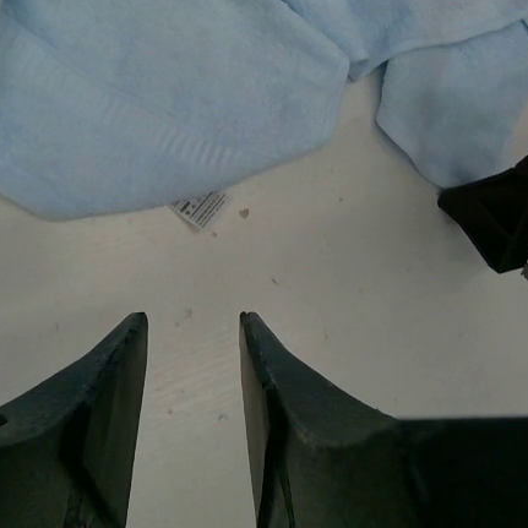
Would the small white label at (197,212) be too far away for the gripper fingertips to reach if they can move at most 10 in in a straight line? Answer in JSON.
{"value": false}
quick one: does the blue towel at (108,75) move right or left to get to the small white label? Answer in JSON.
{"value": "right"}
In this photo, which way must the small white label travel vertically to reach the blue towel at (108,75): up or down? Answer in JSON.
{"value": "up"}
